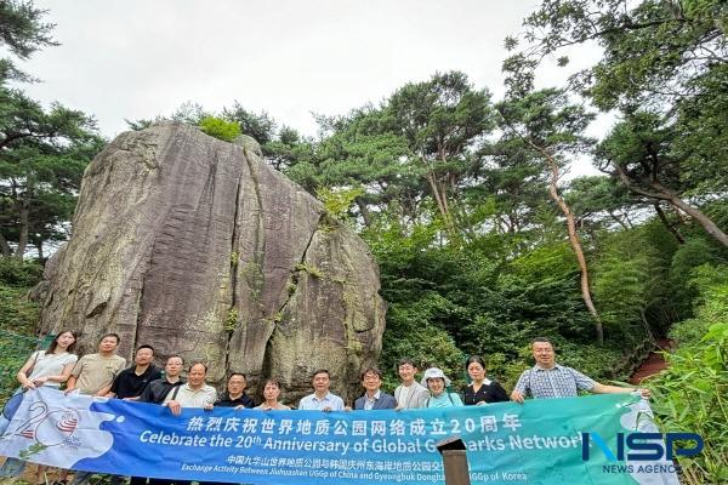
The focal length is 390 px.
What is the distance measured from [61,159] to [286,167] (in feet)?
29.7

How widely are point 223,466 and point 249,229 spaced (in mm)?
5610

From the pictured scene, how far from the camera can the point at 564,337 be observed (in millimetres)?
13828

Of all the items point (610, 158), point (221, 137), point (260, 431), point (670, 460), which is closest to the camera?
point (670, 460)

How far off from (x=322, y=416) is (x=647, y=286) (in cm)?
1770

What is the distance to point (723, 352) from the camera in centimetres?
297

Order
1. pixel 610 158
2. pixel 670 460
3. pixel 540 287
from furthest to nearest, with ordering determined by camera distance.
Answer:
1. pixel 610 158
2. pixel 540 287
3. pixel 670 460

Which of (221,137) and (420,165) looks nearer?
(221,137)

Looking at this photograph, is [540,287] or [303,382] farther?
[540,287]

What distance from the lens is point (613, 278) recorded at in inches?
560

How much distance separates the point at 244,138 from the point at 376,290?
18.5ft

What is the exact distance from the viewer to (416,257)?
500 inches

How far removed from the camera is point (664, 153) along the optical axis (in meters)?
16.0

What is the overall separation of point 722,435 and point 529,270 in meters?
11.9

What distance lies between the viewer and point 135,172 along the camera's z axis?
807cm

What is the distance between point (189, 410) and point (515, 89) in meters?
14.4

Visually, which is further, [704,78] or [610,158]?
[610,158]

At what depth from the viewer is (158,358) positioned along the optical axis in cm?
651

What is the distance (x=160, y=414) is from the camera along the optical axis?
3.84 meters

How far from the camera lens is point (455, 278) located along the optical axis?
1307 cm

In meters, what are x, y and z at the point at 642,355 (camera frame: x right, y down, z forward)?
(11.09, 4.52, 15.43)

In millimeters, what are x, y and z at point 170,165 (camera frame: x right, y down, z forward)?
(-4184, -1666, 8375)

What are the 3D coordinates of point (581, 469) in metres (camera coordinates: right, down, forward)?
(1.72, 1.80, 3.06)
